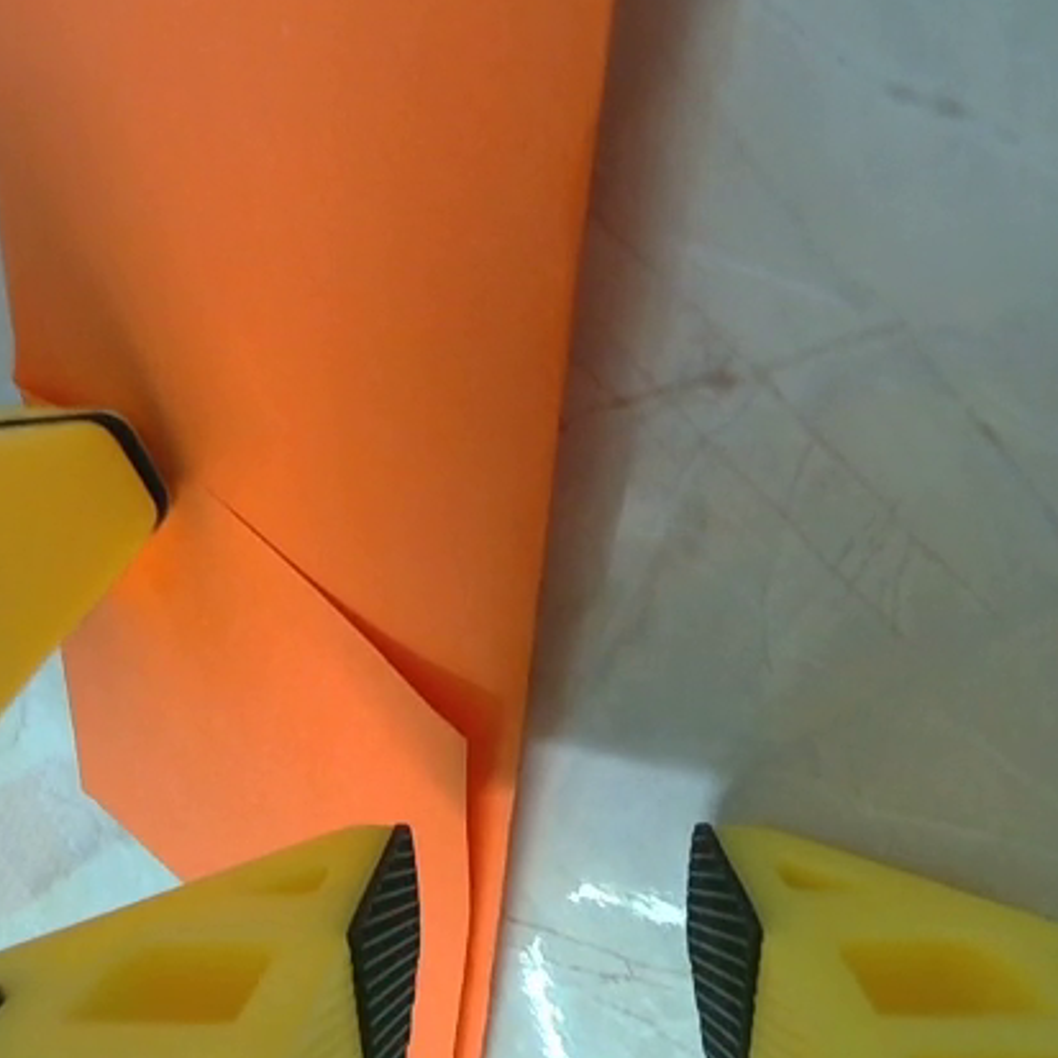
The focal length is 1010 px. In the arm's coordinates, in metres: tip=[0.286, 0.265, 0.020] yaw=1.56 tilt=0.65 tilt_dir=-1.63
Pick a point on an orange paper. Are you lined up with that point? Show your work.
Orange paper: at (288, 108)
Spot straight below the gripper: (615, 811)
Offset right in the picture ≈ -0.034 m
Offset up in the picture ≈ 0.066 m
Picture right, in the arm's axes = (cos(yaw), sin(yaw)) = (cos(1.56), sin(1.56)) = (0.011, 1.000)
Picture up, in the arm's axes = (-sin(yaw), cos(yaw)) = (-1.000, 0.011)
Move = offset right × picture right + offset up × picture up = -0.034 × (0.011, 1.000) + 0.066 × (-1.000, 0.011) = (-0.066, -0.033) m
New position = tip + move = (0.286, 0.265) + (-0.066, -0.033) = (0.220, 0.232) m
Length of the move = √((-0.066)² + (-0.033)²) = 0.074 m
Lined up (within 0.02 m)? 0.074 ≥ 0.02, so no
